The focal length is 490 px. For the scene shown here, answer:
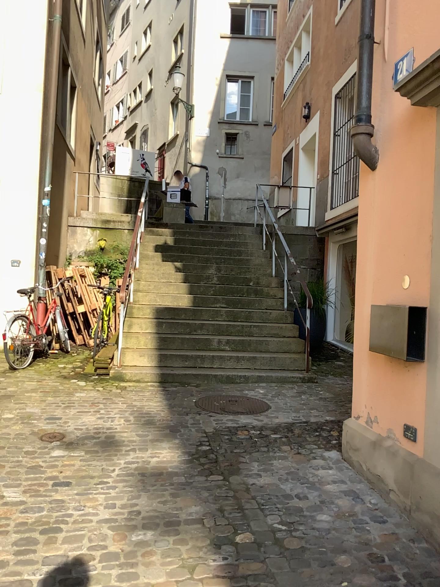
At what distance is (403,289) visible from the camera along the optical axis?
278 cm

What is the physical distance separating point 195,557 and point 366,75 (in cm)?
306

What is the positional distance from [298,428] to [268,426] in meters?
0.24

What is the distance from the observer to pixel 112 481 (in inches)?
113

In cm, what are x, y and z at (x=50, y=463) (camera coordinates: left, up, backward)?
(109, -109, -311)

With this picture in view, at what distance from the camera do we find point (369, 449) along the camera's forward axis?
2975 mm

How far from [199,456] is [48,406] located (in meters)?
1.72

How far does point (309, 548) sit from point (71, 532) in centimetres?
114

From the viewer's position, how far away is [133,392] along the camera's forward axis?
481 centimetres

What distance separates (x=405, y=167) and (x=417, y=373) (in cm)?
116

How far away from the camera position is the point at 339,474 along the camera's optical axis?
3066mm

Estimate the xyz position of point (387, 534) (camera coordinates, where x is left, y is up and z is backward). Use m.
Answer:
(-0.82, -1.19, -2.39)

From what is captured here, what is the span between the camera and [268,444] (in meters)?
3.54

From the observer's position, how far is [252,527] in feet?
7.96

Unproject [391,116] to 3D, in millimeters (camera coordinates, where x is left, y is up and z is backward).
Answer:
(-1023, 1046, -2912)

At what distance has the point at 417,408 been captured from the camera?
257 centimetres

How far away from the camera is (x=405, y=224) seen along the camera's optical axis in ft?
9.10
